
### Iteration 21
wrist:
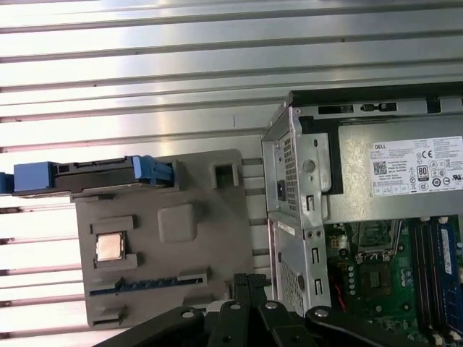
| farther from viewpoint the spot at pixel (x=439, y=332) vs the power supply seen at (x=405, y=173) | spot at pixel (x=439, y=332) |
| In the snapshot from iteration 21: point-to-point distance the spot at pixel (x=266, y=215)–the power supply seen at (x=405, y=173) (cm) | 18.7 |

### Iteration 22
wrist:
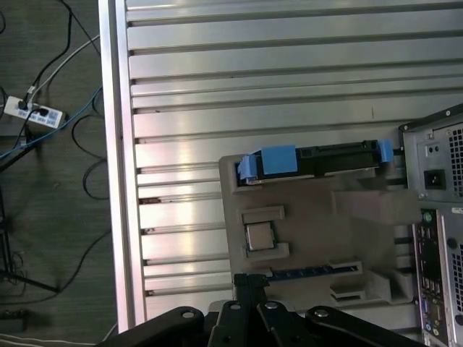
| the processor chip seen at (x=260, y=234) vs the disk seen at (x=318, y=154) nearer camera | disk |
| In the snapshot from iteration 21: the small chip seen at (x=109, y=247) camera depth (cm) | 35.5 |

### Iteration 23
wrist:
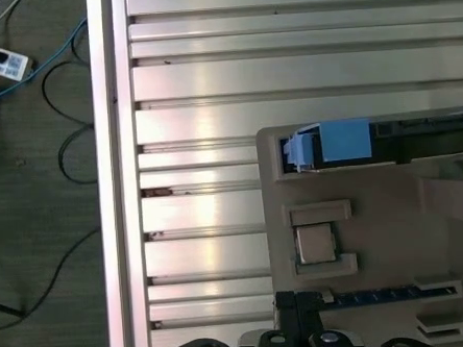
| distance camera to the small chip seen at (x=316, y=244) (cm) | 35.8 |

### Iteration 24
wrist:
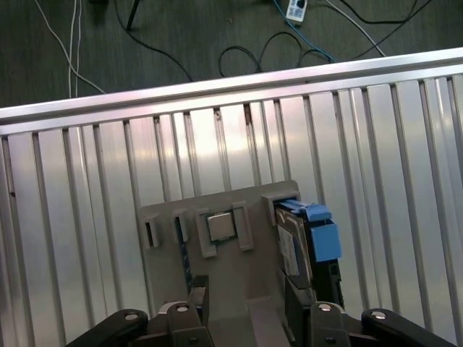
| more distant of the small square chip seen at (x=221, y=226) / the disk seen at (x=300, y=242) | small square chip |
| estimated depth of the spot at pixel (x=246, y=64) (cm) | 123.3 |
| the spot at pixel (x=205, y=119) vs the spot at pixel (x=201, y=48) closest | spot at pixel (x=205, y=119) |
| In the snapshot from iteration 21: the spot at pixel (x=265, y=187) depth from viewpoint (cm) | 38.0 |
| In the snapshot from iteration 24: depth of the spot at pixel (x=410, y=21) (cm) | 126.8 |
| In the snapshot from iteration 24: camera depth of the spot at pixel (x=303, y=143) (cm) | 38.0 |
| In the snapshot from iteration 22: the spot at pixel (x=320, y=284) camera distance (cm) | 36.8 |
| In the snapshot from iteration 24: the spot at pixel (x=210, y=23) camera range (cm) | 123.1 |
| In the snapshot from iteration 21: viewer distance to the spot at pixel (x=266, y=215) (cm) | 37.9 |
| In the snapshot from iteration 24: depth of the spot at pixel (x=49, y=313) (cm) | 36.8 |
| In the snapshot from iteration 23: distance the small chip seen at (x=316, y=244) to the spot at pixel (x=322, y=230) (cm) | 1.3 |
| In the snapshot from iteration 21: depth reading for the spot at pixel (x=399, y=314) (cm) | 35.8 |
